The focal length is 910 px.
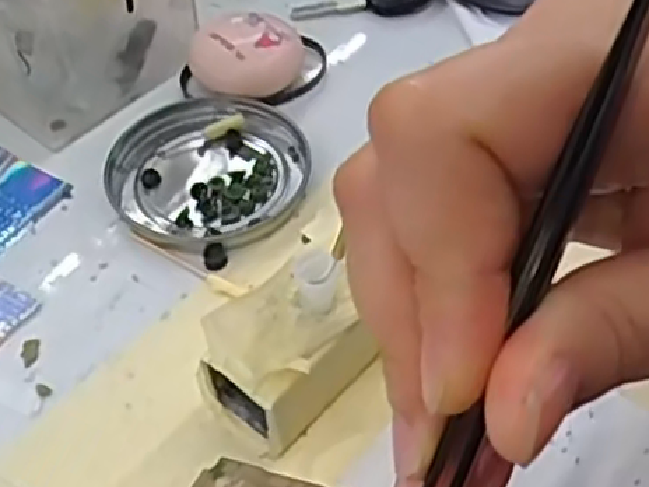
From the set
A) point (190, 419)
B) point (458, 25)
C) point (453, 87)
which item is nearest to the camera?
point (453, 87)

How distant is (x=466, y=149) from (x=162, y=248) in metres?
0.246

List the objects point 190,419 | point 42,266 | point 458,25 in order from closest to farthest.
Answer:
point 190,419, point 42,266, point 458,25

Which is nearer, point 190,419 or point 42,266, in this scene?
point 190,419

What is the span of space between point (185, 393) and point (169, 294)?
0.144ft

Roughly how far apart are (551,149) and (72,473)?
0.736 ft

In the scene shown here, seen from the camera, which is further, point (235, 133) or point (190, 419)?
point (235, 133)

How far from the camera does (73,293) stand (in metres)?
0.343

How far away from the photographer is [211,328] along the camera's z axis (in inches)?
10.92

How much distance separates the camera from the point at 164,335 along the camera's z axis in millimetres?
328

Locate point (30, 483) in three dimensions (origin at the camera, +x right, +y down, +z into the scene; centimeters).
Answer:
(-9.2, 7.6, 29.6)

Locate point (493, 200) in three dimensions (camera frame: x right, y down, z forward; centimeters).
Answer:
(2.3, -0.6, 12.1)

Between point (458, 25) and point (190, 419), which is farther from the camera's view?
point (458, 25)

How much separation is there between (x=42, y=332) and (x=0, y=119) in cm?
11.6

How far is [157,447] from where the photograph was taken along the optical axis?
30.0 centimetres

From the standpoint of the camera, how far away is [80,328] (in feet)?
1.091

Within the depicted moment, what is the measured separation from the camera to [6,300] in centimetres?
34.3

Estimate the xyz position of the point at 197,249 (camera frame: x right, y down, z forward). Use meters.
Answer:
(-0.047, 0.002, 0.348)

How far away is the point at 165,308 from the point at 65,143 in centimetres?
10.1

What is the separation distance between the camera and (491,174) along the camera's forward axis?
0.394 ft

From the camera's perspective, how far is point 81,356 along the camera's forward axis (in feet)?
1.066

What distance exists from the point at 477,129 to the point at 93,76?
1.023ft

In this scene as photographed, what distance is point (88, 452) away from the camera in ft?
0.988
